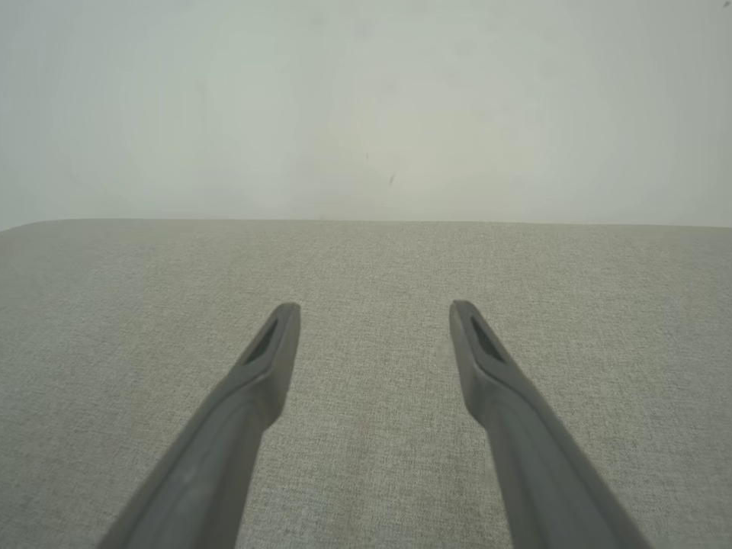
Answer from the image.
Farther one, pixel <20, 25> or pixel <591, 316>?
Pixel <20, 25>.

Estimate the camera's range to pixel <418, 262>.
34.0 centimetres.

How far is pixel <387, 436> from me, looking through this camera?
19.3 centimetres.

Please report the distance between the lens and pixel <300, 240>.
41.1 centimetres.

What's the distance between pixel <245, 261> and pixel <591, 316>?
30.4 centimetres.

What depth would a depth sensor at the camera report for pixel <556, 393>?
20.1 centimetres.

